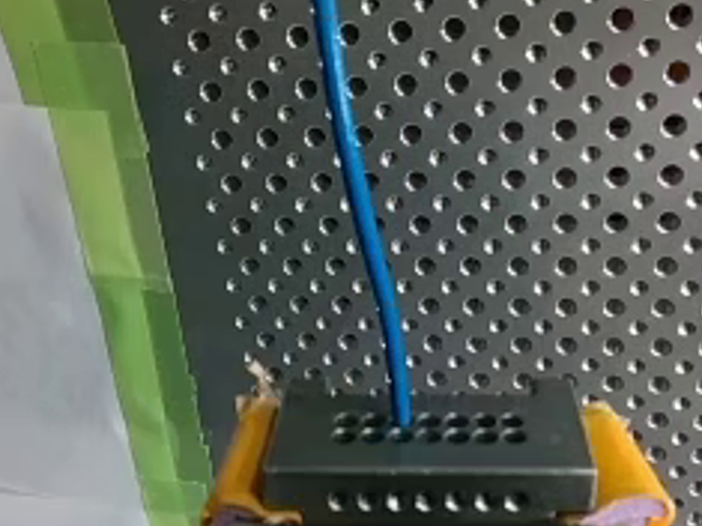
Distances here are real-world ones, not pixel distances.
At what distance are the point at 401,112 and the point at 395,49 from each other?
0.080 feet

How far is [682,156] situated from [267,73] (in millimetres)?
164

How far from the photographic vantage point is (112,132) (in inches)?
15.37

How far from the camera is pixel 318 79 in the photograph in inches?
13.97

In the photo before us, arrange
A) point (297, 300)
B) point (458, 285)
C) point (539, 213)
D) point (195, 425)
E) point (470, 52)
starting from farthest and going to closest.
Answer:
point (195, 425)
point (297, 300)
point (458, 285)
point (539, 213)
point (470, 52)

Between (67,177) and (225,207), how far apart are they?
7.2cm

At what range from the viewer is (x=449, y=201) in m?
0.372

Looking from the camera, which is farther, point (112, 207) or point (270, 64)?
point (112, 207)

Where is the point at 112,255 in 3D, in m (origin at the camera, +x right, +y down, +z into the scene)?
(-0.109, -0.003, 0.423)

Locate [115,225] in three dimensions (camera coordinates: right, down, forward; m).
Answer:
(-0.105, -0.016, 0.414)

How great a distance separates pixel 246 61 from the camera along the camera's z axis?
0.359m

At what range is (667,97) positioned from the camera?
0.327 meters

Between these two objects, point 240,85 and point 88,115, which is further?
point 88,115

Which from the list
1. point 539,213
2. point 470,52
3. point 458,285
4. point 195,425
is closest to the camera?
point 470,52

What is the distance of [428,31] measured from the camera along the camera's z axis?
33.7 centimetres

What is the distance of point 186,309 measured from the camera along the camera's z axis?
16.85 inches

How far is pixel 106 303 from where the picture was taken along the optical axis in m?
0.439

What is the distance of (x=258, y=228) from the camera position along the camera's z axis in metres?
0.397

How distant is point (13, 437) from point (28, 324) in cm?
8.7

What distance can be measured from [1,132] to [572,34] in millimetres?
245

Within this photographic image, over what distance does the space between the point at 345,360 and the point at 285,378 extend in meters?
0.034

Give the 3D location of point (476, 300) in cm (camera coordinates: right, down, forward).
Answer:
(5.5, 1.6, 39.4)

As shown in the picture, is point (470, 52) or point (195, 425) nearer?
point (470, 52)
